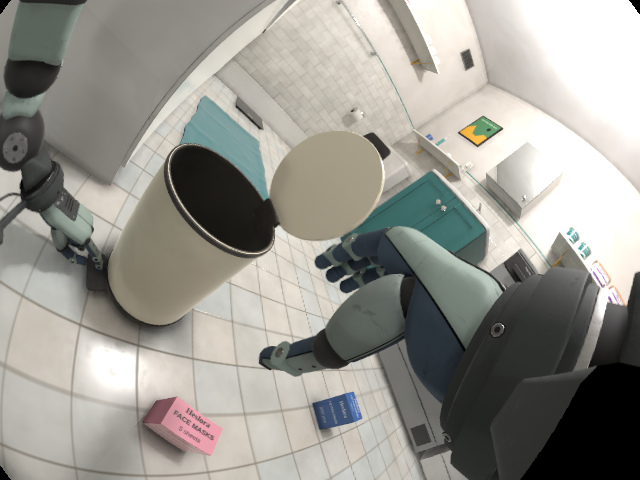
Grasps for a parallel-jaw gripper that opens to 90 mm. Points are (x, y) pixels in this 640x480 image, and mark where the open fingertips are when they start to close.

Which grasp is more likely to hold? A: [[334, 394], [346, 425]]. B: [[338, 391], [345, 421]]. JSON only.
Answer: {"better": "A", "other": "finger_hits_object"}

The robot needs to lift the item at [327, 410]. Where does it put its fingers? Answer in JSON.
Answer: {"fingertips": [[337, 394], [345, 426]]}

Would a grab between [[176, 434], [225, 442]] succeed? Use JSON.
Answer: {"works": false, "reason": "finger_hits_object"}

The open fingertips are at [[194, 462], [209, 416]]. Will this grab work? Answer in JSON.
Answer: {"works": true}

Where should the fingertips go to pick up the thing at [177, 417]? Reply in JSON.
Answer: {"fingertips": [[184, 459], [187, 397]]}

